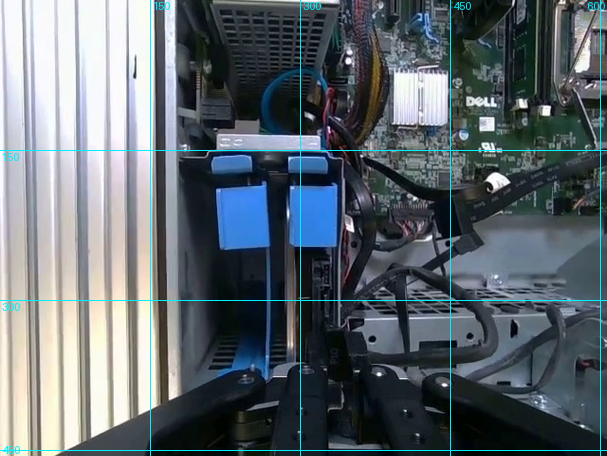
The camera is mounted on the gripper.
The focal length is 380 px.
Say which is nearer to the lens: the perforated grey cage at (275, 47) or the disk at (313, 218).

the disk

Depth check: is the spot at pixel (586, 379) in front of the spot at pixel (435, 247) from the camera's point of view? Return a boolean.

true

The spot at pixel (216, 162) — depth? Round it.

approximately 0.15 m

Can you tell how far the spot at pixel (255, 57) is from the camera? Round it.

approximately 0.20 m

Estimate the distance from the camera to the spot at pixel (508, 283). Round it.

approximately 0.32 m

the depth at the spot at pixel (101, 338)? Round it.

approximately 0.30 m

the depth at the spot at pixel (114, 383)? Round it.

approximately 0.31 m

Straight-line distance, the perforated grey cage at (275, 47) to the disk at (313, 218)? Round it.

approximately 0.09 m

